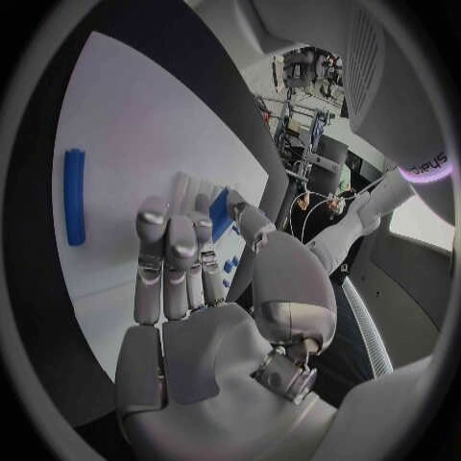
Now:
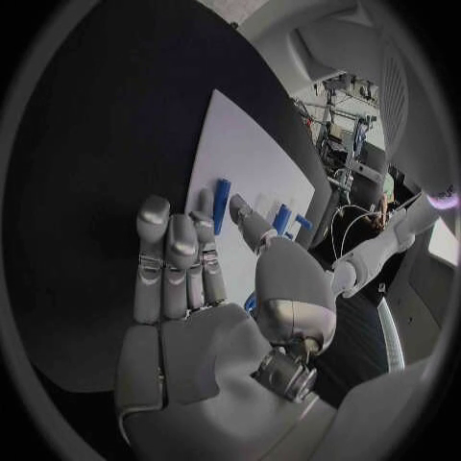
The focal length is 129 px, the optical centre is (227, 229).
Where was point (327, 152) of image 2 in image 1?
[284, 146]
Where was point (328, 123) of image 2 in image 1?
[286, 117]
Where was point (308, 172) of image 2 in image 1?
[259, 155]
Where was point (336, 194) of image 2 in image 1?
[294, 185]
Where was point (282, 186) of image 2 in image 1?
[220, 168]
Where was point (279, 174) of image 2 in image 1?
[211, 150]
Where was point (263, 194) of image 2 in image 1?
[187, 178]
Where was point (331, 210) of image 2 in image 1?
[289, 201]
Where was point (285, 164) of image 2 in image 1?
[222, 138]
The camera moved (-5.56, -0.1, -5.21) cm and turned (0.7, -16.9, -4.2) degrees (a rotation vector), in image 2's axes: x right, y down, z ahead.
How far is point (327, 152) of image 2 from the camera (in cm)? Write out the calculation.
In image 1: (284, 146)
Lens distortion: too large to triangulate
Depth by eye ≈ 103.9 cm
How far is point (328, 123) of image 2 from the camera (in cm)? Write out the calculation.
In image 1: (286, 117)
Lens distortion: too large to triangulate
Depth by eye ≈ 85.9 cm
